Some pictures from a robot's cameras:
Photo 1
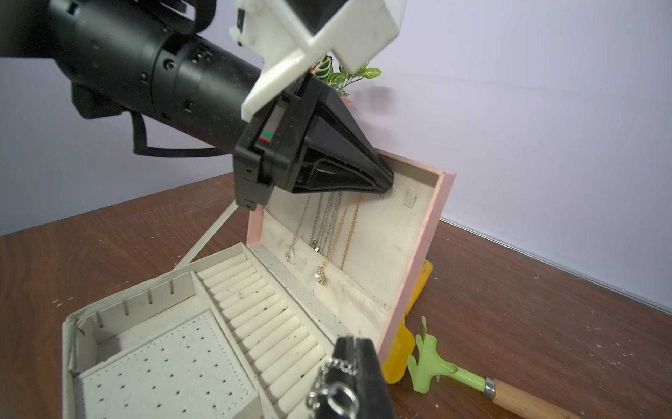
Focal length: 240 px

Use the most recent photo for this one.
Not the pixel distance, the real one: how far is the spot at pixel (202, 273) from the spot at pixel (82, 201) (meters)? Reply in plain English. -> As the crow flies, the spot at pixel (202, 273) to the spot at pixel (82, 201) is 0.471 metres.
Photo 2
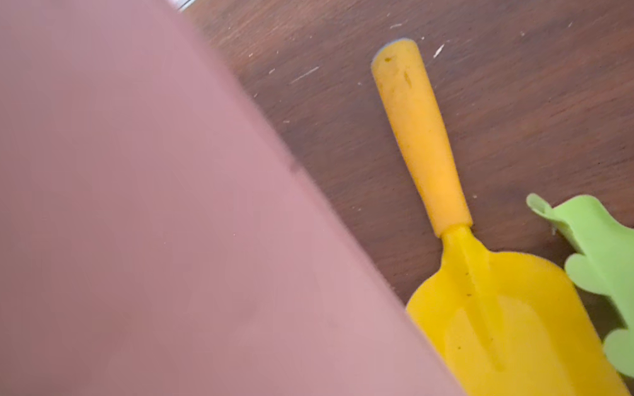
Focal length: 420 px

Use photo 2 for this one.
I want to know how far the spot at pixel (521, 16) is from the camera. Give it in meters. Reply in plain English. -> Measured from the camera, the spot at pixel (521, 16) is 0.274 metres away.
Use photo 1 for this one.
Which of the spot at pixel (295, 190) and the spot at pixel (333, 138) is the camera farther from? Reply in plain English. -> Between the spot at pixel (295, 190) and the spot at pixel (333, 138), the more distant from the lens is the spot at pixel (295, 190).
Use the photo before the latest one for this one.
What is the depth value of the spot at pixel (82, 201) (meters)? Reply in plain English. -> From the lens, the spot at pixel (82, 201) is about 0.523 metres away.
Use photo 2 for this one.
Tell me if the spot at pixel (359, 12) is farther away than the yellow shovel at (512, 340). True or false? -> true
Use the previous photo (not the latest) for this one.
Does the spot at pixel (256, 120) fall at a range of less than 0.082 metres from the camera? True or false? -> false
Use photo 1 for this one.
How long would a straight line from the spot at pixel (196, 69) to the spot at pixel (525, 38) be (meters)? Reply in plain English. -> The direct distance between the spot at pixel (196, 69) and the spot at pixel (525, 38) works out to 0.533 metres.
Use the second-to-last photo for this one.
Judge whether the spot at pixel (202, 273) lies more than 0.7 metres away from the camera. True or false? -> false
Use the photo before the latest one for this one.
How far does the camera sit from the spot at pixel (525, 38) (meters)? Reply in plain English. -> From the lens, the spot at pixel (525, 38) is about 0.414 metres away.
